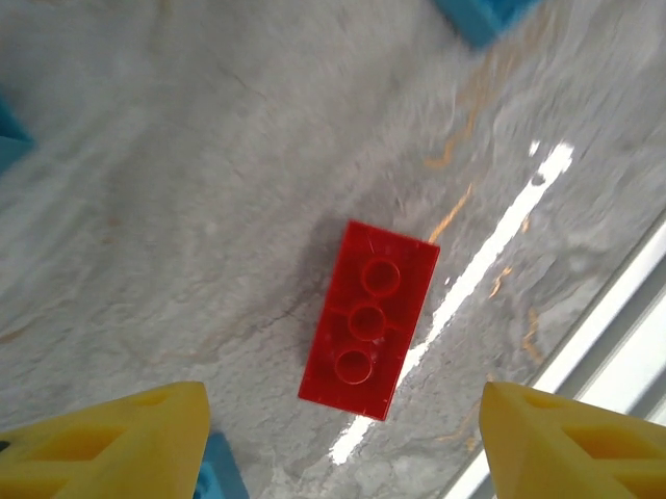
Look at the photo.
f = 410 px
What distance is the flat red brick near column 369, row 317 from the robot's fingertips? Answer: 0.049 m.
